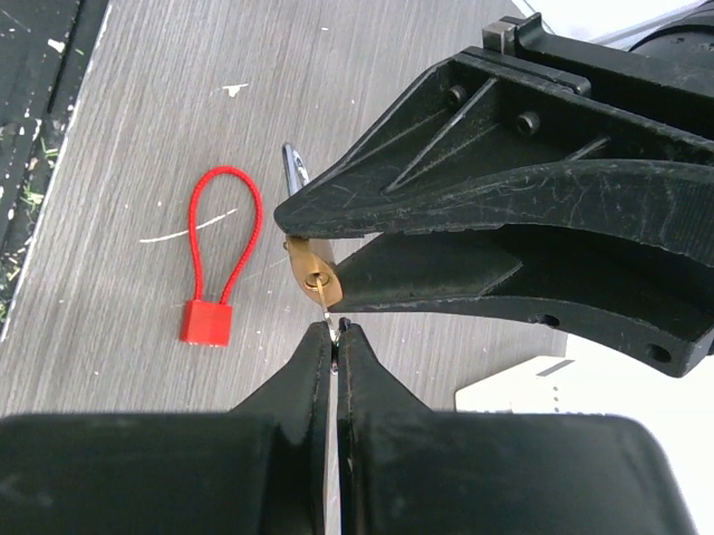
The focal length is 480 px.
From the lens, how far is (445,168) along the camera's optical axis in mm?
145

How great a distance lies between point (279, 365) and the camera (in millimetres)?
407

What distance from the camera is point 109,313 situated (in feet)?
1.05

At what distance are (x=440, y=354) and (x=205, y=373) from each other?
0.28m

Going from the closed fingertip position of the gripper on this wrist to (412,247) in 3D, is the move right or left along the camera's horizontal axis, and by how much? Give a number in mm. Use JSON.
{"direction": "right", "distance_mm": 28}

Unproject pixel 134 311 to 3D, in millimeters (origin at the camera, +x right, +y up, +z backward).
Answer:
(-156, -31, -332)

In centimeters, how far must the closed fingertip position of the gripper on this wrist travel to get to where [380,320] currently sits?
34.0

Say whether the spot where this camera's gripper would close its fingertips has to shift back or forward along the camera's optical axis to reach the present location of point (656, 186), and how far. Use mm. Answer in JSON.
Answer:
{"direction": "back", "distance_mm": 43}

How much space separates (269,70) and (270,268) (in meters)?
0.17

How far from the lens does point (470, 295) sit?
15.9 centimetres

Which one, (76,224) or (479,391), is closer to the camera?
(76,224)

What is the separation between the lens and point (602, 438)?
34 mm

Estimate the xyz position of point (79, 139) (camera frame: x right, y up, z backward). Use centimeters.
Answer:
(-18.3, 8.4, -31.1)

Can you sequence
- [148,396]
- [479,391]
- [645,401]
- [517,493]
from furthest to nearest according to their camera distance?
[645,401] > [479,391] > [148,396] > [517,493]

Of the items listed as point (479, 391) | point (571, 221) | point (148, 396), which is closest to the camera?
point (571, 221)

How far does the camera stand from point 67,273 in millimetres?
305

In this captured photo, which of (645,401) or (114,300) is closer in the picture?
(114,300)

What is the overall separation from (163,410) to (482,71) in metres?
0.31

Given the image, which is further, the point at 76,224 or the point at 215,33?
the point at 215,33

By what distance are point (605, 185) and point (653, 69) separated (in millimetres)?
41

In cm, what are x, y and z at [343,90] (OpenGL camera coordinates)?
(-1.3, 16.8, -45.9)

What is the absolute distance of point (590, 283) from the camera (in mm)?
150

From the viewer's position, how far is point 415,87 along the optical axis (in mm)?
157

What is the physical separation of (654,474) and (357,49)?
19.46 inches

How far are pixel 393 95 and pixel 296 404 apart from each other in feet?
1.54

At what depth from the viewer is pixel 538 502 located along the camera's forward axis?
0.101 feet

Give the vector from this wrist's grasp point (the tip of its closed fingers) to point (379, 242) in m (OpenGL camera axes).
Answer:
(0.016, 0.029, -0.035)
